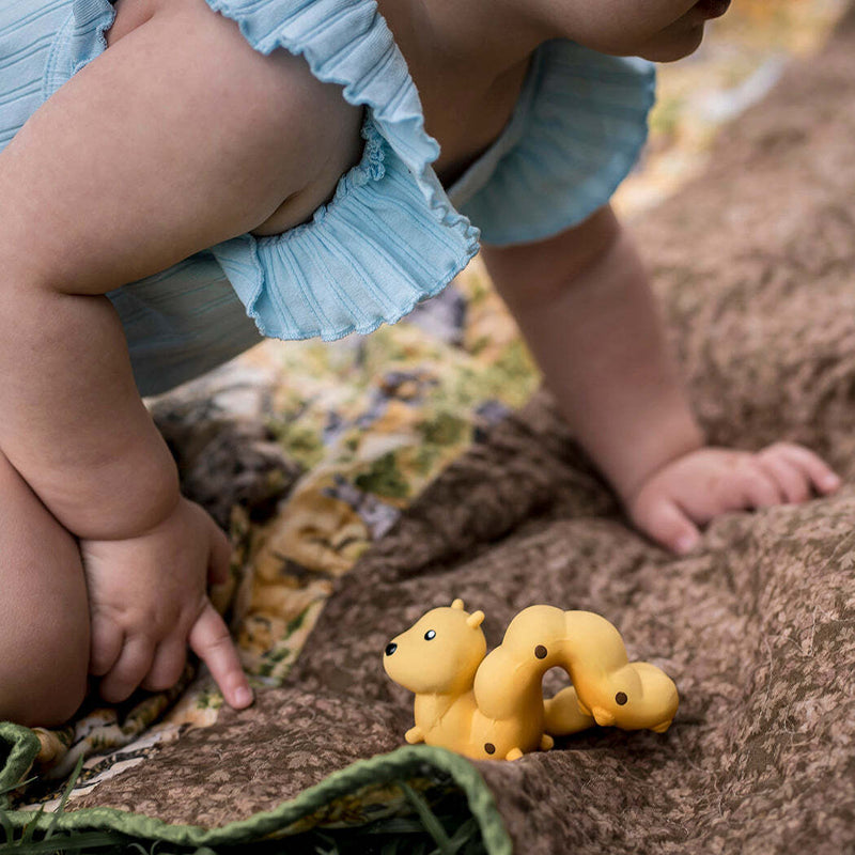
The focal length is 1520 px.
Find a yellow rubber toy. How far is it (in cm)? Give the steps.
Pixel: (515, 679)
Edge pixels: (387, 672), (675, 687)
Apparent span = √((675 − 387)² + (687 − 672)²) = 288 px
Actual span ≈ 12.5 cm
Distance = focal length × actual span / apparent span = 1520 × 12.5 / 288 = 66.0 cm
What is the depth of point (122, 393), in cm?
71.6
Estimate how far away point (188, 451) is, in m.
0.93
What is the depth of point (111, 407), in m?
0.71
